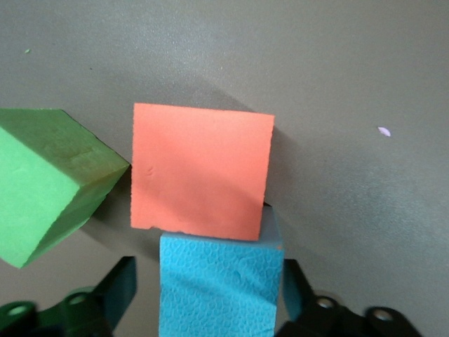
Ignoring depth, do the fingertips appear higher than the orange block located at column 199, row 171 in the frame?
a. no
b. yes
a
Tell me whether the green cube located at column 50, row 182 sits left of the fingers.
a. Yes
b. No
a
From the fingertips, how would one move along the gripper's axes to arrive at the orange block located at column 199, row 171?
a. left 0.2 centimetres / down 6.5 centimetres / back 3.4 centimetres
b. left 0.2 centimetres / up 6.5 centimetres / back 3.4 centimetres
b
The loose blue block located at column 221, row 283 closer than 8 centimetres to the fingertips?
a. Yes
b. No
a
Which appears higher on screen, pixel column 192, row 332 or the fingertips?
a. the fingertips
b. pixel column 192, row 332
a
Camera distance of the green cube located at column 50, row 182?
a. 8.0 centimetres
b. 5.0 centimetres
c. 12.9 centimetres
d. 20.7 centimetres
c
